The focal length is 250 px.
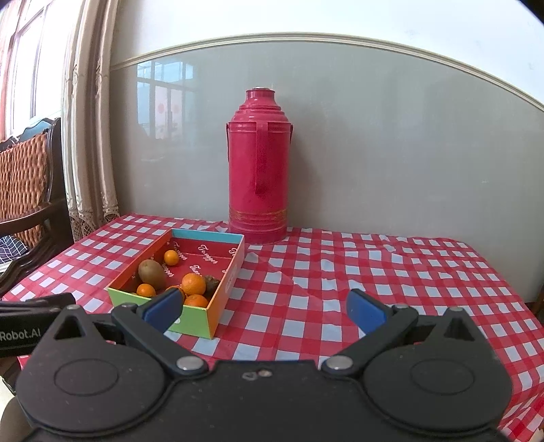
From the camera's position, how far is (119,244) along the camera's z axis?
56.7cm

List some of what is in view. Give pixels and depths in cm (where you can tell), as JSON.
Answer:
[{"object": "dark fruit", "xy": [213, 283]}, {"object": "table", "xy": [374, 272], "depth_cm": 49.2}]

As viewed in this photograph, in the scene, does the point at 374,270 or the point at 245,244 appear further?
the point at 245,244

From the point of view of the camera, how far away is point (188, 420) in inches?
1.47

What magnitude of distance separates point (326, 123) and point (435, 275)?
0.466m

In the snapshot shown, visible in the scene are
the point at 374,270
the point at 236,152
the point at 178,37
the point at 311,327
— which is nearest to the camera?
the point at 311,327

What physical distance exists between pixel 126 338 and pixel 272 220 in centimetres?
53.4

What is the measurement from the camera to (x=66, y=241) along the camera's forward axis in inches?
29.68

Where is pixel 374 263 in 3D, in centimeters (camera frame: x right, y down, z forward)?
(24.1, 7.1, 52.3)

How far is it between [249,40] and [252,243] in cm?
56.8

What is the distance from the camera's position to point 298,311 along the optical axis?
38.8 centimetres

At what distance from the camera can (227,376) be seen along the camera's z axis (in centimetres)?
5.2

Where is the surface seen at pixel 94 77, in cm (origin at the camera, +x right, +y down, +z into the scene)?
(-57.6, -51.7, 58.4)

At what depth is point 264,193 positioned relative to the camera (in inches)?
22.19

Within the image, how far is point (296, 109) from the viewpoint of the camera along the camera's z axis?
0.619 metres

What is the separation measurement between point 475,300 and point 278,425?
54.6 centimetres

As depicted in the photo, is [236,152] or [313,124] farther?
[313,124]

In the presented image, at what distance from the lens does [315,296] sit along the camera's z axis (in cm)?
42.5
